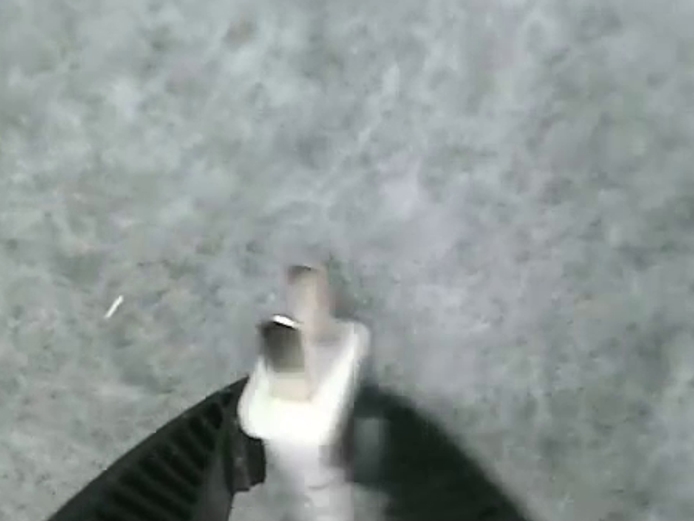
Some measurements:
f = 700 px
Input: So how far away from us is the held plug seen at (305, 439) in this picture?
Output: 10.8 cm
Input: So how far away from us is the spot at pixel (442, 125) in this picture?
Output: 10.5 cm
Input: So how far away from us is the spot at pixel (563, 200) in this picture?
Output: 11.0 cm
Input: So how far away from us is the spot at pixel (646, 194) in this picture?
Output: 11.0 cm
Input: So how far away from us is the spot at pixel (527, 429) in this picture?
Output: 12.8 cm
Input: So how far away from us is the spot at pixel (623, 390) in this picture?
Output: 12.5 cm
